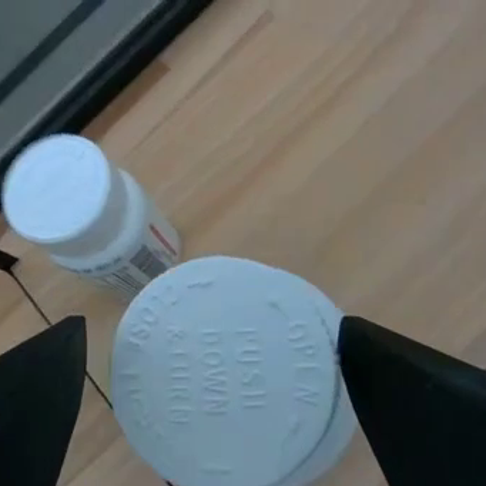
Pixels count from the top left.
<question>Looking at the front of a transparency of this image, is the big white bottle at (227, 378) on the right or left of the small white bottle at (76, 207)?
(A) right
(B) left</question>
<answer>A</answer>
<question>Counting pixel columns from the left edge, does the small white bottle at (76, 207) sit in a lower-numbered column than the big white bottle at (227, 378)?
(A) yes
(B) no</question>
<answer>A</answer>
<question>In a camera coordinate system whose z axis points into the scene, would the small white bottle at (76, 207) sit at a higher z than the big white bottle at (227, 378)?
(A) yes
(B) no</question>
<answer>A</answer>
